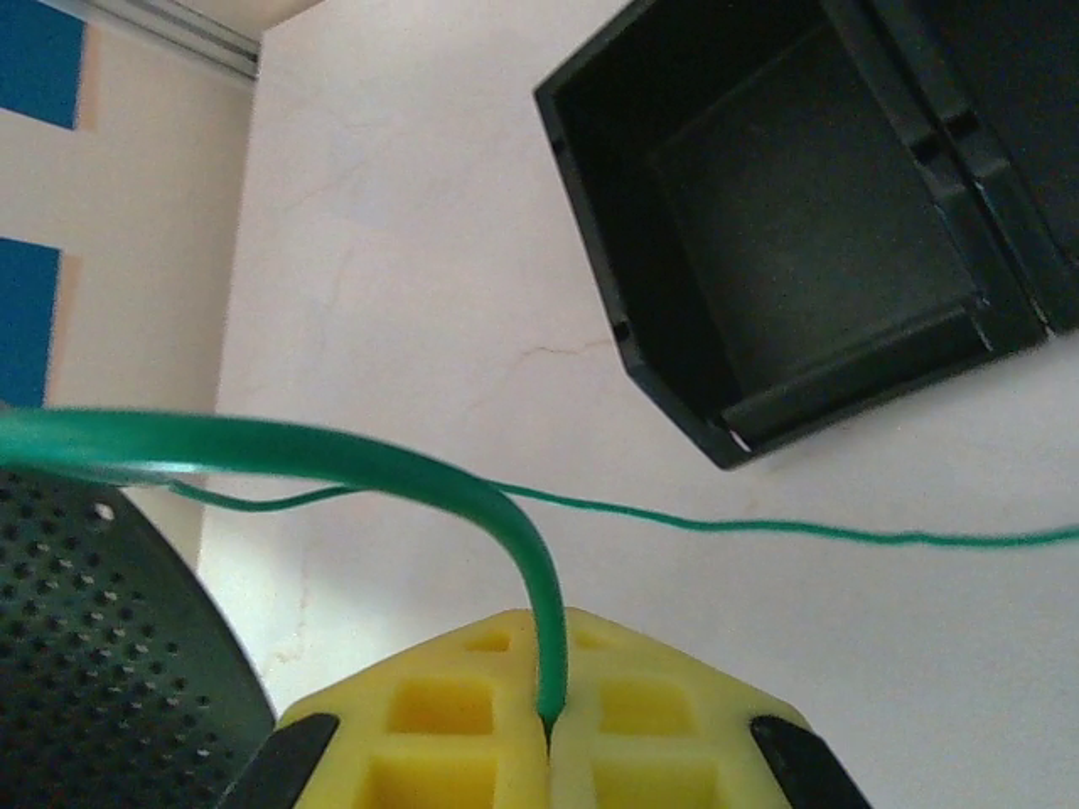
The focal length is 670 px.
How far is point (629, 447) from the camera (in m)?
0.339
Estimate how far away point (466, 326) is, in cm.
42.5
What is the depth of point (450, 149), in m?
0.447
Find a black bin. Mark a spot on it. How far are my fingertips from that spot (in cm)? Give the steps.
Where the fingertips would meet: at (545, 641), depth: about 9.4 cm
Black bin: at (818, 240), depth: about 28.1 cm
Ahead = object depth - fingertip depth = 28.1 - 9.4 = 18.7 cm
Right of the fingertips: about 11.9 cm
Down from the fingertips: about -10.4 cm
Total distance = sqrt(ahead^2 + right^2 + down^2) = sqrt(18.7^2 + 11.9^2 + (-10.4)^2) = 24.5 cm
